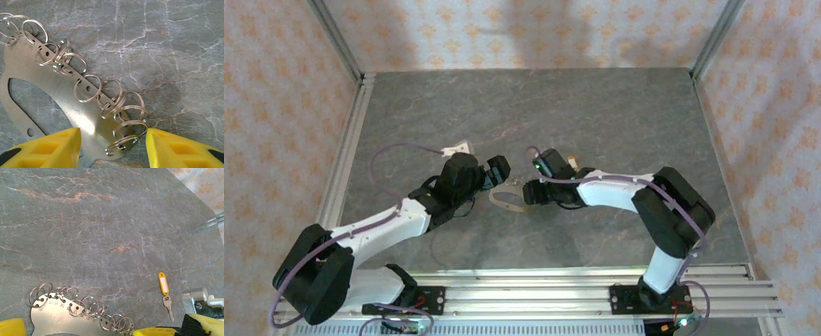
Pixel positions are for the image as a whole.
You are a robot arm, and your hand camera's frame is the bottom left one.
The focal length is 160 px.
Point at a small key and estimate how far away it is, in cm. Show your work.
Location: (168, 308)
Edges: (166, 295), (171, 322)
Span in the image = sqrt((171 - 166)^2 + (322 - 295)^2) = 27 px
True span ≈ 5.2 cm
Depth = focal length * true span / span in the image = 160 * 5.2 / 27 = 30.8 cm
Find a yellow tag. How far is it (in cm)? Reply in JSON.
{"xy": [163, 283], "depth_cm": 32.7}
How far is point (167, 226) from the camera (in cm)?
40.9
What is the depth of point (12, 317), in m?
0.163
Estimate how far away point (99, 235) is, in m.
0.263
